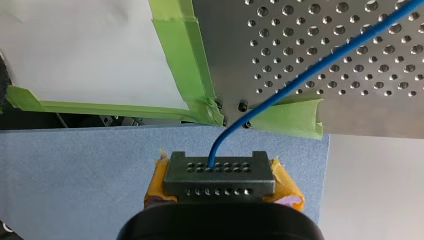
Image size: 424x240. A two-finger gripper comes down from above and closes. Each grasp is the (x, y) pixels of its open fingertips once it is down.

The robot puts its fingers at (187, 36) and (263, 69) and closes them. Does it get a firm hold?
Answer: No

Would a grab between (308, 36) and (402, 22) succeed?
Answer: No

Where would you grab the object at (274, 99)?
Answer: [[248, 41], [316, 59]]

